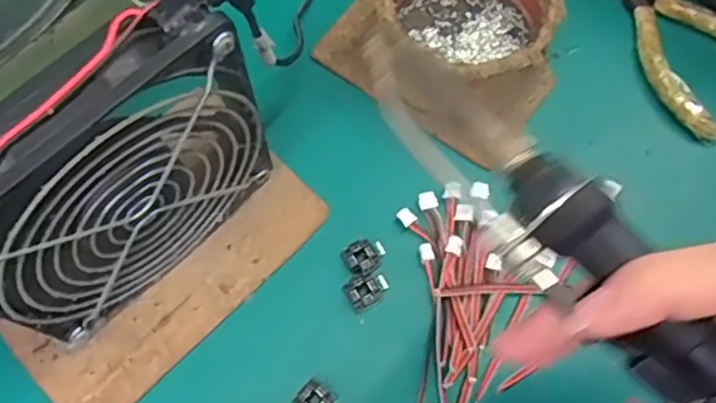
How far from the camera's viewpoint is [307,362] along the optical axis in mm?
287

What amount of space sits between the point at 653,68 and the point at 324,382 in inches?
8.67

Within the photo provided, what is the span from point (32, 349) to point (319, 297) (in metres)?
0.129

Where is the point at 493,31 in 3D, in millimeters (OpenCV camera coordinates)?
(69, -86, 339)

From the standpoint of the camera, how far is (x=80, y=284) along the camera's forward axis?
0.807 feet

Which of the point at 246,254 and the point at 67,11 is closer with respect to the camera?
the point at 246,254

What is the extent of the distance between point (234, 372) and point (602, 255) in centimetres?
17.2

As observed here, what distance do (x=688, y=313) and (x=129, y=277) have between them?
21.0 cm

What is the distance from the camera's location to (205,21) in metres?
0.203

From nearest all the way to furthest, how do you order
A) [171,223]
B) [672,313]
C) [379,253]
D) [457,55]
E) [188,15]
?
1. [672,313]
2. [188,15]
3. [171,223]
4. [379,253]
5. [457,55]

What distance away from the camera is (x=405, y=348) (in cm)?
28.7

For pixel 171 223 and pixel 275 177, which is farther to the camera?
pixel 275 177

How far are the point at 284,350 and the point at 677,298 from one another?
0.585ft

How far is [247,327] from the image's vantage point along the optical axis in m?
0.290

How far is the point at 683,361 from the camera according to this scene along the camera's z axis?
161mm

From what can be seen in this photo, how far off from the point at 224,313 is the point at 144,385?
0.149 feet

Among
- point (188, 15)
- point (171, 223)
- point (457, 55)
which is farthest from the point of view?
point (457, 55)

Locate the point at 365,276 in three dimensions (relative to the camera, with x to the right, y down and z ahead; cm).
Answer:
(0.3, 3.4, 29.4)

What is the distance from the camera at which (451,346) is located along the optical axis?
282 millimetres

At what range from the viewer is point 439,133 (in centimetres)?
32.4

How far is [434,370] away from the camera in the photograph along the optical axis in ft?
0.926

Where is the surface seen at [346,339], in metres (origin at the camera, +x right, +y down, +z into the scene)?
(-0.005, 0.061, 0.290)

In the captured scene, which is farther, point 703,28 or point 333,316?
point 703,28
